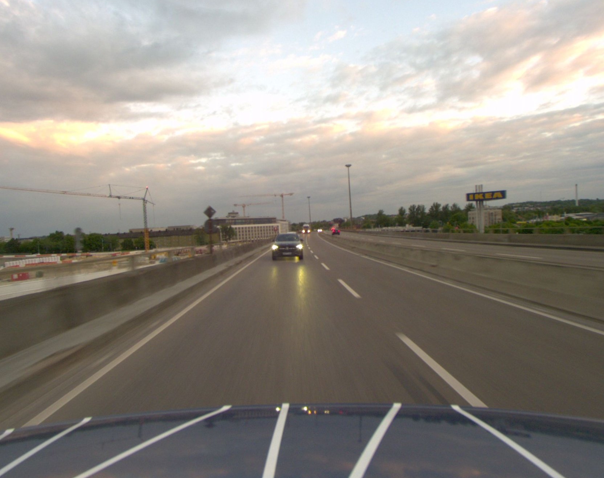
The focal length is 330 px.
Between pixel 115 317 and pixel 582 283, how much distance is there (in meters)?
8.92

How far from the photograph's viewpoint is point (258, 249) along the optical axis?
29483 mm

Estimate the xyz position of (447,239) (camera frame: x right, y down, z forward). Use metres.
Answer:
(14.17, 0.03, 33.11)

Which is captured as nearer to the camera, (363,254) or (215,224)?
(215,224)

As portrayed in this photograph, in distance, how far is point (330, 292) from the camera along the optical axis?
9.13m

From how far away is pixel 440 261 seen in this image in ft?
41.6

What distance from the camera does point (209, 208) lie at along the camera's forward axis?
1418cm

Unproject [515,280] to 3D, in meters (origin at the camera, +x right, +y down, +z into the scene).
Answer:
(5.24, 1.01, 8.40)

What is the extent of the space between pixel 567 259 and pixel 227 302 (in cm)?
1409

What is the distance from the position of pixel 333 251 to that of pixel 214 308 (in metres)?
20.1

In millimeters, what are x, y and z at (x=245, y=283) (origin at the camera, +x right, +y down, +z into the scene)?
(-1948, 1520, 11188)

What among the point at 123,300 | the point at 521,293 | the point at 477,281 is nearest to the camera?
the point at 123,300

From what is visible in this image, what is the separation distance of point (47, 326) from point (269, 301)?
467cm

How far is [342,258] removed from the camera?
2000cm

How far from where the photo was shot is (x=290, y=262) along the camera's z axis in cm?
1793

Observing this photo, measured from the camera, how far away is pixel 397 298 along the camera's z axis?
8215 mm

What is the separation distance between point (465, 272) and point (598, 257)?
27.1 feet

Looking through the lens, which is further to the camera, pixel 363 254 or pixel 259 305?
pixel 363 254

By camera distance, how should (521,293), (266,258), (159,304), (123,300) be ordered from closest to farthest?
(123,300) < (159,304) < (521,293) < (266,258)

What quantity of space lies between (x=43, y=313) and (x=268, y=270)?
1046 centimetres

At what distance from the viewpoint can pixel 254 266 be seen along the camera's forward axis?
1661 cm

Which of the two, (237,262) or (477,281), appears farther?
(237,262)

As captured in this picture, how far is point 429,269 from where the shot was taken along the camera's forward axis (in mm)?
12876
